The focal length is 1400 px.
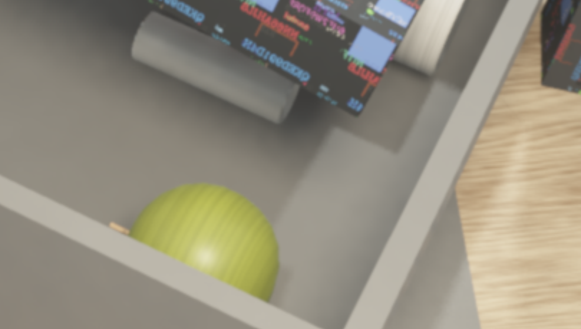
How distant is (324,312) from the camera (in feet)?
2.182

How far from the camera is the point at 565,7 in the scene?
78.8 cm

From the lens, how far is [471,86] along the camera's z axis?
0.615 meters

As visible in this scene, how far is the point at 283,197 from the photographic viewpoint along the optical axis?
0.708 metres

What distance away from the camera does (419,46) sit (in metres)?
0.749

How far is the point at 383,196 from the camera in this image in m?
0.722

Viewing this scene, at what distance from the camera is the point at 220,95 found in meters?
0.734

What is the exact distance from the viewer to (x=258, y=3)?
59.5 cm

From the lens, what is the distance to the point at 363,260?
691mm
